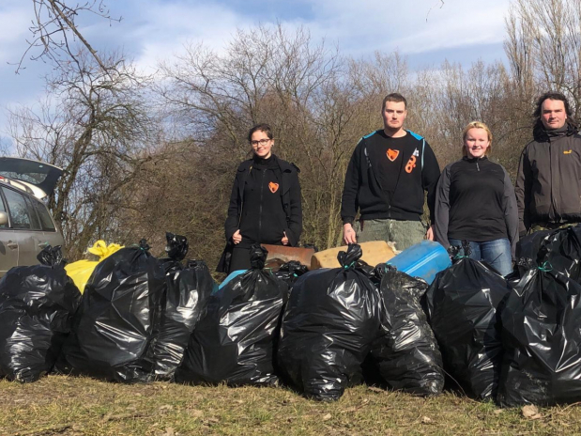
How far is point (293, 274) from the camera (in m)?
4.480
